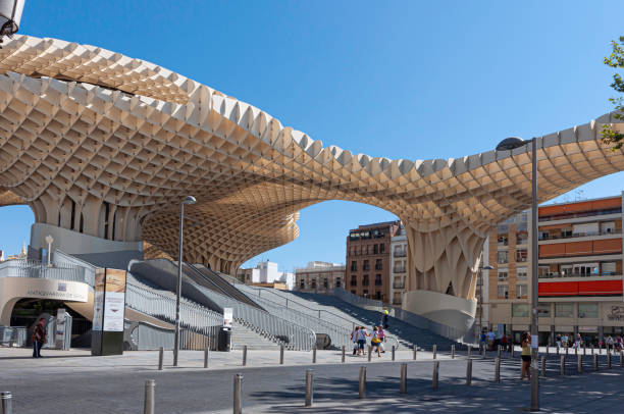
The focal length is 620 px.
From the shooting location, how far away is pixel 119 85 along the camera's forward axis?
4634 cm

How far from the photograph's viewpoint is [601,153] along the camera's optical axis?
3988 centimetres

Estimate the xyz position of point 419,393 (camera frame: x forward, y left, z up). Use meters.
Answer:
(16.81, -2.93, -5.07)

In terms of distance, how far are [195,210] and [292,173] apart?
22189mm

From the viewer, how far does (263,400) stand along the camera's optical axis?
14.4 m

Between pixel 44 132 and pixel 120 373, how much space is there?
2820 centimetres

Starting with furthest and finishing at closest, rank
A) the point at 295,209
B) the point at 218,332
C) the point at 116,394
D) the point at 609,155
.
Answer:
the point at 295,209
the point at 609,155
the point at 218,332
the point at 116,394

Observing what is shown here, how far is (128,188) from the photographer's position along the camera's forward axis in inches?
1916

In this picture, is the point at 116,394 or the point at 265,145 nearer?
the point at 116,394

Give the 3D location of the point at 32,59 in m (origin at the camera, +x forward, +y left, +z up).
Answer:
(40.69, 18.46, 9.72)

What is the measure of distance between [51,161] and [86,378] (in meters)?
31.8

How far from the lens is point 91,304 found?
3397 centimetres

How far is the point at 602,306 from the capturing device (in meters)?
71.7

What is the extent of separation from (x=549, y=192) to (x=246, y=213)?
34434mm

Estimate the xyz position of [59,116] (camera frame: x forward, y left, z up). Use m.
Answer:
(40.72, 16.66, 5.96)

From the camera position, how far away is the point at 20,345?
31562 mm

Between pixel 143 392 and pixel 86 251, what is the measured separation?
35.2 metres

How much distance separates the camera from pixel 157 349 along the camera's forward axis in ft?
101

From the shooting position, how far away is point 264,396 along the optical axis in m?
15.1

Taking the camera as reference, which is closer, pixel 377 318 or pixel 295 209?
pixel 377 318

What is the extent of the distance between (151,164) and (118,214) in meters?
6.30

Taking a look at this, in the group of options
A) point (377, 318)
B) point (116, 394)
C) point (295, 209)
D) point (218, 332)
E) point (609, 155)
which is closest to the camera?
point (116, 394)

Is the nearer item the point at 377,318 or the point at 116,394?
the point at 116,394
